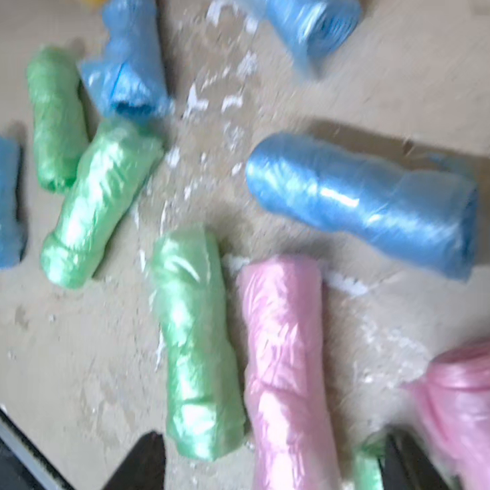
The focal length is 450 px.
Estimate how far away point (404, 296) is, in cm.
20.2
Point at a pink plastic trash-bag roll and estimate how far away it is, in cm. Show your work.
Location: (280, 287)
Opposite edges: (245, 392), (324, 386)
Span in the image = sqrt((324 - 245)^2 + (392 - 386)^2) = 79 px
Real span ≈ 3.5 cm
Distance = focal length * real span / span in the image = 450 * 3.5 / 79 = 19.9 cm
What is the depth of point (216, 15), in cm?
28.9
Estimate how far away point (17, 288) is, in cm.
37.5
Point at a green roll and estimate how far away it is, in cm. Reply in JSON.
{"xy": [204, 387], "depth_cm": 22.1}
